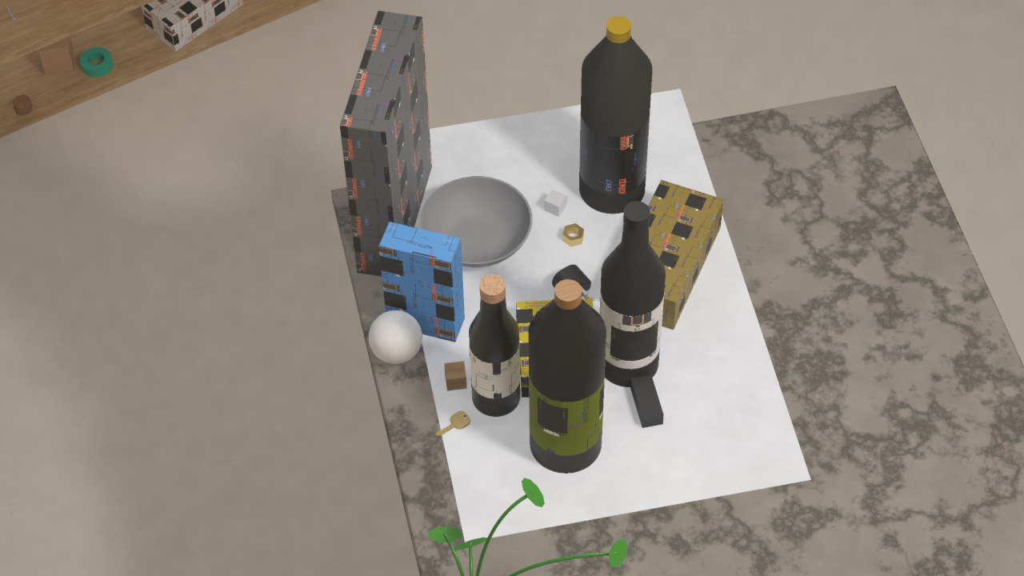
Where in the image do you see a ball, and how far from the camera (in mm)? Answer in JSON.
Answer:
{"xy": [395, 337], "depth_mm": 2604}

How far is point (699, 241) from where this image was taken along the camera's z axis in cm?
268.7

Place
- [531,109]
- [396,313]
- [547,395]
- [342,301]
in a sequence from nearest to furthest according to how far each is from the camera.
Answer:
1. [547,395]
2. [396,313]
3. [342,301]
4. [531,109]

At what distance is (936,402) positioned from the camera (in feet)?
8.562

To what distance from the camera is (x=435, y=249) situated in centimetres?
255.0

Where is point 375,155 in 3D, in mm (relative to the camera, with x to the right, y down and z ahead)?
(-163, -158, 2538)

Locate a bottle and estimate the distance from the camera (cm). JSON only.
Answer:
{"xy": [566, 382], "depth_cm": 239.7}

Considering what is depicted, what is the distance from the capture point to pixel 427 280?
101.64 inches

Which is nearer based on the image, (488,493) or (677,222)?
(488,493)

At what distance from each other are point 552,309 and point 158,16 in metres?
1.798

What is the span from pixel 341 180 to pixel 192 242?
0.288 metres

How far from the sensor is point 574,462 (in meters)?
2.536

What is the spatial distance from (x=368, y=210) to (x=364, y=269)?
124 millimetres

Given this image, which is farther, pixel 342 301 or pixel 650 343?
pixel 342 301

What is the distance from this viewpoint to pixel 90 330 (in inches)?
141.39

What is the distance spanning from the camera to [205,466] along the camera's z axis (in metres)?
3.427

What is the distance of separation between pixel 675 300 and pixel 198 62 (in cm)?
160.2

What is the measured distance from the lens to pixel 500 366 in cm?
251.9

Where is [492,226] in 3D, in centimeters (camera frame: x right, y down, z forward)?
(-2.6, -8.1, 277.7)
